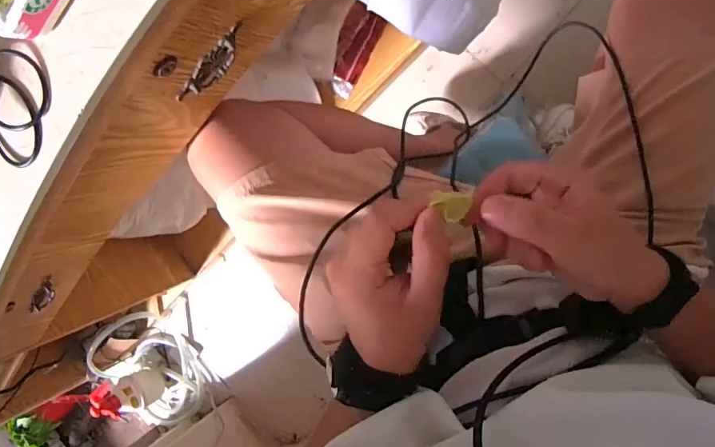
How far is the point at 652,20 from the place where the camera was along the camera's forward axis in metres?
0.411

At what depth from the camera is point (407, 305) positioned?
0.294 meters

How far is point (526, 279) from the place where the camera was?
0.432m

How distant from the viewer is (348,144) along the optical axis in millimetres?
601

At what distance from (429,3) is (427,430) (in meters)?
0.453

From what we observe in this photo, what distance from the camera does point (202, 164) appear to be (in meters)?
0.582

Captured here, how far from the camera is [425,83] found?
41.14 inches

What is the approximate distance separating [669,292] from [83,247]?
64.6 centimetres

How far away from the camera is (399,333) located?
302 mm

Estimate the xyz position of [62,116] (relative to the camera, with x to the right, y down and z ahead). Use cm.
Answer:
(-24.7, -7.9, 34.9)

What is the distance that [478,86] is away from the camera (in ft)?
3.299

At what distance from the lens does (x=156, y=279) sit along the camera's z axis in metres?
1.099

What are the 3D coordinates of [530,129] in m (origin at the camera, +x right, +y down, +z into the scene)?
(0.330, -0.171, 0.882)

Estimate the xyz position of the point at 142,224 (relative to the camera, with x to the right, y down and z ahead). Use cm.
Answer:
(-46.6, 1.6, 99.9)
